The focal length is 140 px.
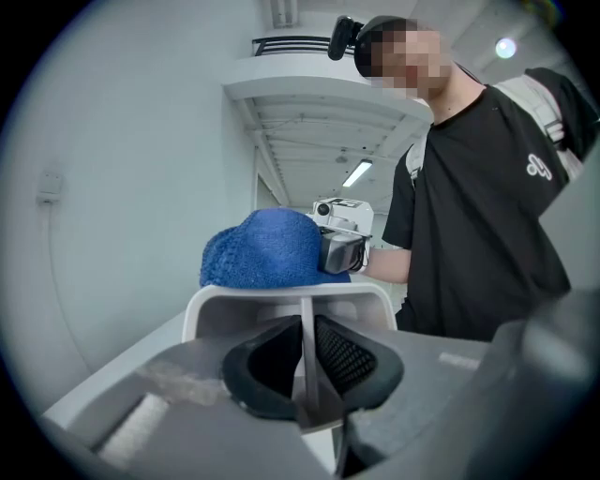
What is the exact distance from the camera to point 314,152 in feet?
7.241

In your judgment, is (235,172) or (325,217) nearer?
(325,217)

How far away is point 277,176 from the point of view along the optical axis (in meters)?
2.931

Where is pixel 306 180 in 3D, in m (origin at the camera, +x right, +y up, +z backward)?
(0.051, 1.649, -3.477)

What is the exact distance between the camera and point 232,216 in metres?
1.295

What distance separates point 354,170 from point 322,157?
0.656m

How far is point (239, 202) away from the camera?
1.417 metres

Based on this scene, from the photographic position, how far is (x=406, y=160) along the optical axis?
26.0 centimetres

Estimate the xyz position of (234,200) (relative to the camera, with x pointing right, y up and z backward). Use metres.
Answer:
(-0.697, 0.444, -1.310)

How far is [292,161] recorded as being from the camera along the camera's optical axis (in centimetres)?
256.1

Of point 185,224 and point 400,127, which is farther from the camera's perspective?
point 400,127

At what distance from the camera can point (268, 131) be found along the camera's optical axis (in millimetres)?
1667

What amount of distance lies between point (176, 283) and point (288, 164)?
2.808m

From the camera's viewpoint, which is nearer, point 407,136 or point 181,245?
point 181,245

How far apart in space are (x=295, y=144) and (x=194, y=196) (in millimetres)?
1902

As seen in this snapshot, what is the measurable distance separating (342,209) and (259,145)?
213.2 centimetres

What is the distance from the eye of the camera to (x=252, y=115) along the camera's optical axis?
1176 millimetres
